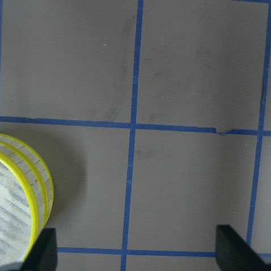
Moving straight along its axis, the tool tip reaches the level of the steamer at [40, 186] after 23.6 centimeters.
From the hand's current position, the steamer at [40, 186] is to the left.
